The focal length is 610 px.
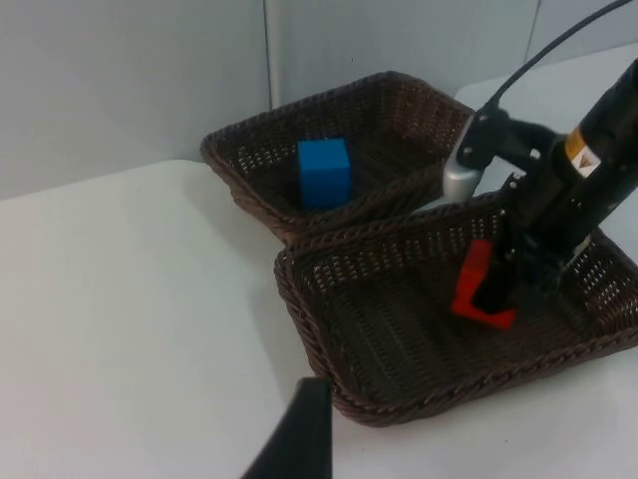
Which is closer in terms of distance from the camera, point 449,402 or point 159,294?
point 449,402

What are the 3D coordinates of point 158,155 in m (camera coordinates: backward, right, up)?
(-0.729, -0.196, 0.114)

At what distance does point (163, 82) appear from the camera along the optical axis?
2.215ft

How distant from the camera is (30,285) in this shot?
0.59 meters

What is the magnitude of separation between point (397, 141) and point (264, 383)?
1.203 ft

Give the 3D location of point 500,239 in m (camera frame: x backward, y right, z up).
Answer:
(-0.493, 0.143, 0.010)

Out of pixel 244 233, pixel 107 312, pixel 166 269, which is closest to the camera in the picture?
pixel 107 312

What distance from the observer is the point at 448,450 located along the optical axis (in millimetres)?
469

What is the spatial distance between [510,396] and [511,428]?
3.0 cm

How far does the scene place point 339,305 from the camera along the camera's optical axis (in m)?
0.55

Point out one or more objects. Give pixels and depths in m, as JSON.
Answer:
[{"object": "red cube", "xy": [467, 296], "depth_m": 0.509}, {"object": "blue cube", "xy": [324, 173], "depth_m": 0.616}]

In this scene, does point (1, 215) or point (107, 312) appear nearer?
point (107, 312)

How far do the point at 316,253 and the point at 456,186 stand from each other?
0.544 ft

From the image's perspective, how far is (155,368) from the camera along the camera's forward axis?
522 mm

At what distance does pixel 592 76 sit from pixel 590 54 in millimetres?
73

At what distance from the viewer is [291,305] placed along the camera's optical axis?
49.0 cm

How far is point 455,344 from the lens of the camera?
0.53 meters

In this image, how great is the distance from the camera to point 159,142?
2.356 feet
